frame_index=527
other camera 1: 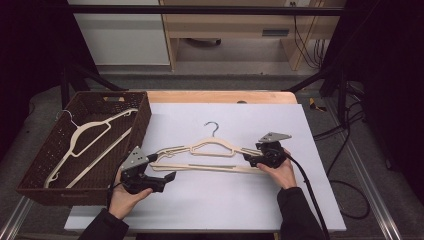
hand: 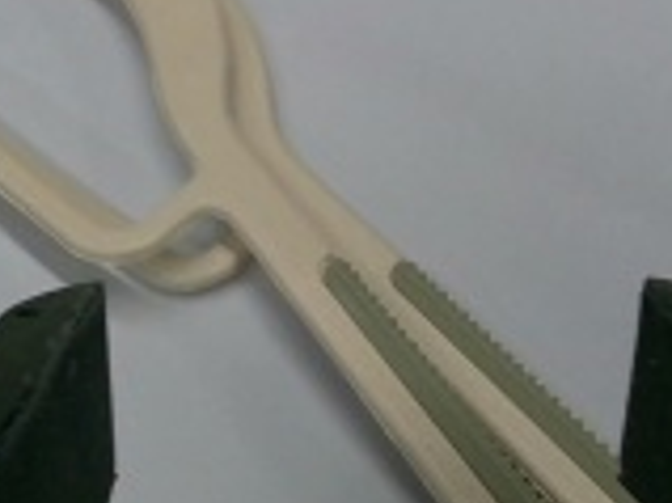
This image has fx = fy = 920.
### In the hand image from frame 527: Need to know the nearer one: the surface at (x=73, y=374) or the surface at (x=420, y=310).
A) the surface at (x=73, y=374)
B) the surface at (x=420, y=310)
A)

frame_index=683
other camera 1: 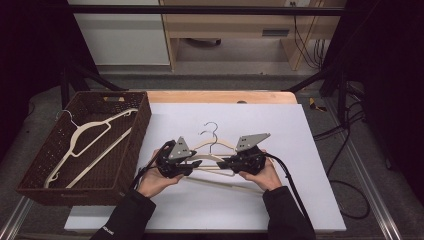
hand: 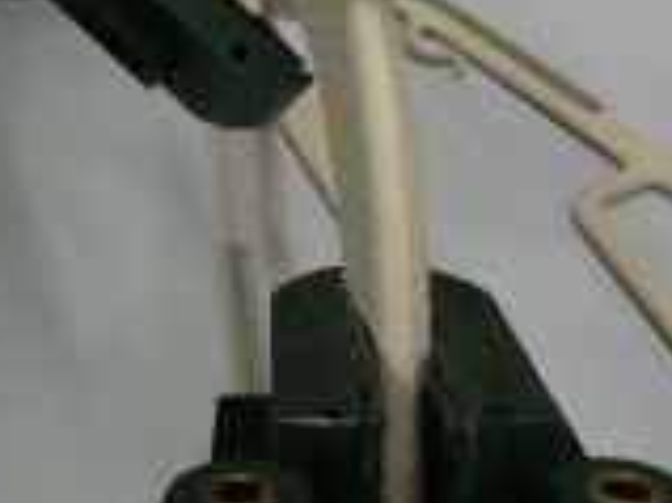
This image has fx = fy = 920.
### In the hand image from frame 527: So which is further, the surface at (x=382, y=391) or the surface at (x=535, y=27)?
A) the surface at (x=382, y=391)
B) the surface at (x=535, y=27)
B)

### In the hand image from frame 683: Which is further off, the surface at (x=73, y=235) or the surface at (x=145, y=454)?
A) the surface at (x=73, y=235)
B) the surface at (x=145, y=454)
A)

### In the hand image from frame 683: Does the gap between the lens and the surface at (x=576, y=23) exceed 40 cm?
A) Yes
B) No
B)

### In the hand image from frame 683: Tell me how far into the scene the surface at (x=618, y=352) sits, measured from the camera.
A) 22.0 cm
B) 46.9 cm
A)

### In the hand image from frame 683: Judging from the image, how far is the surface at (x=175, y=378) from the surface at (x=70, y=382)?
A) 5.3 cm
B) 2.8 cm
B)

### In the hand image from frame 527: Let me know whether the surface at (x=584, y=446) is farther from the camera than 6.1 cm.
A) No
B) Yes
B)

